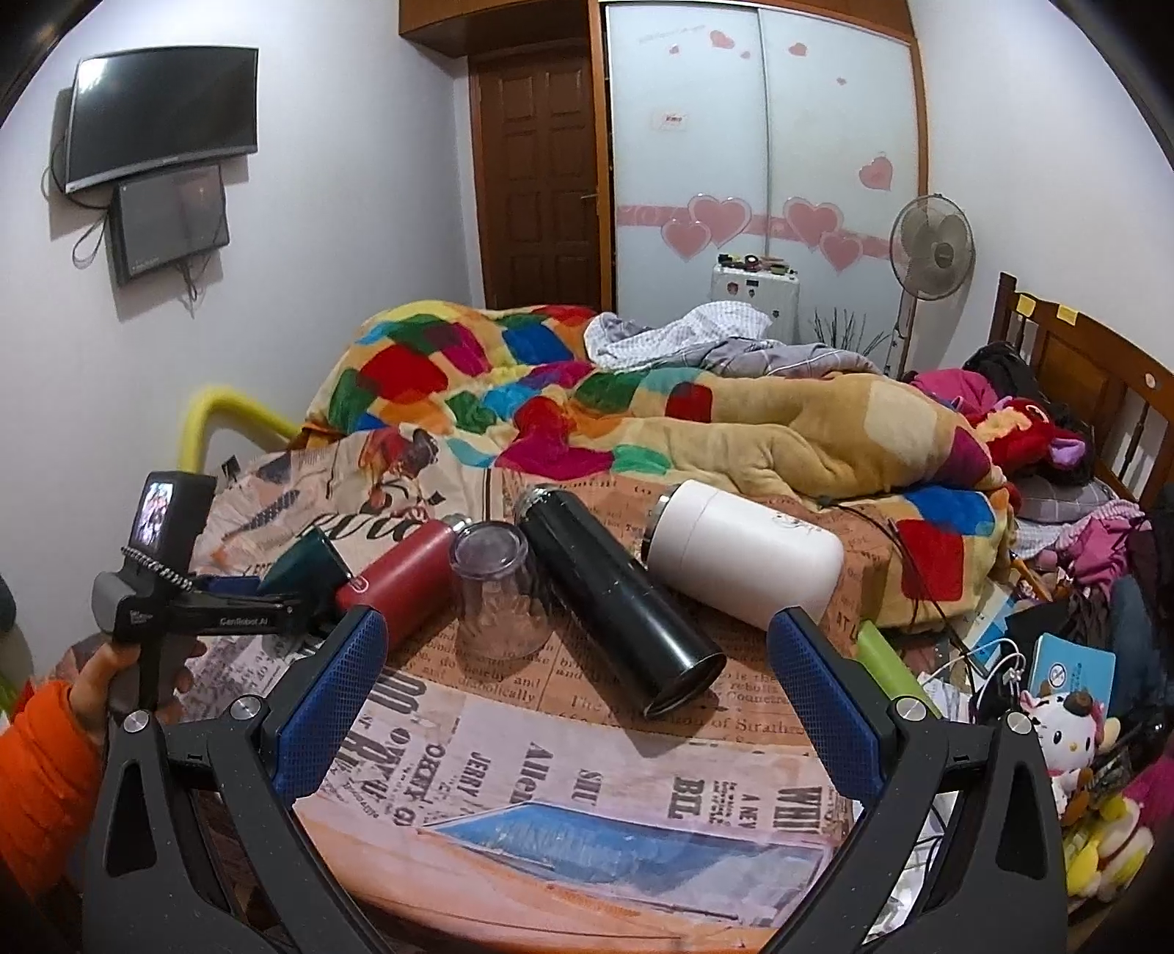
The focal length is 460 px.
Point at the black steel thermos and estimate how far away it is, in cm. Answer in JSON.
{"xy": [616, 595], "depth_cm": 27.7}
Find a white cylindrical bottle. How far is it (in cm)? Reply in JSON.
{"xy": [741, 551], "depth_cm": 28.2}
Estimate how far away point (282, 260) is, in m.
1.246
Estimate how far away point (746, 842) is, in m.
0.188
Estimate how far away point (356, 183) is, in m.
1.509
